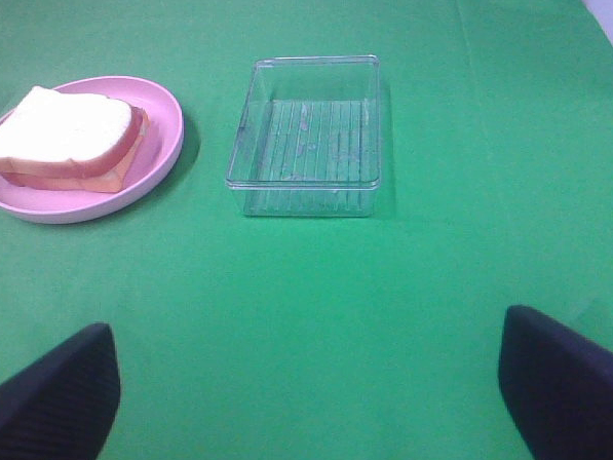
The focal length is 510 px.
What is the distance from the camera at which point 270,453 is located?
0.338 m

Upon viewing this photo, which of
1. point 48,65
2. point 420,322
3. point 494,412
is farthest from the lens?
point 48,65

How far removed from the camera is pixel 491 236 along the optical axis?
442mm

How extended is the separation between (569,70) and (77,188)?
0.541 meters

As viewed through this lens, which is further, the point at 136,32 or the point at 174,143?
the point at 136,32

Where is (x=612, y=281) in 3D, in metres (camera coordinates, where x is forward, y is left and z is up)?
(0.410, -0.239, -0.040)

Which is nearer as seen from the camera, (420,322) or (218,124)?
(420,322)

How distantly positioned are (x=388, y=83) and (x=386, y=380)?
13.85 inches

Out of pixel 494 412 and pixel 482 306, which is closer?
pixel 494 412

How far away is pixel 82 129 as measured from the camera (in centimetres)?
49.5

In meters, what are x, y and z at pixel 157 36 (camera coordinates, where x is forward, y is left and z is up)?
(0.670, 0.195, 0.254)

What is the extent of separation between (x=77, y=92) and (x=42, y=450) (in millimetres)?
561

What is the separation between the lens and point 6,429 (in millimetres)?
81

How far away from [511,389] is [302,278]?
31.0cm

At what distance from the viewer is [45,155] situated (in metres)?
0.475

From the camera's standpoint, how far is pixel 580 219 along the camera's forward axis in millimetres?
450

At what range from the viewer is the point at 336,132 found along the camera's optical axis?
0.532 meters

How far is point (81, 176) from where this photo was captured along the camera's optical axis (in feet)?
1.554

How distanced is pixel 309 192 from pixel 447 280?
13.6 centimetres

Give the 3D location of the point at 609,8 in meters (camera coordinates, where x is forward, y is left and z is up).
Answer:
(0.615, -0.360, 0.263)

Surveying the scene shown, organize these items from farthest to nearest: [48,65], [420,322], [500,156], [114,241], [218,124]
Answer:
[48,65] > [218,124] > [500,156] > [114,241] > [420,322]

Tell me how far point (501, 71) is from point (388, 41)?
0.140m

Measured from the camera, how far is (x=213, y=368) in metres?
0.376
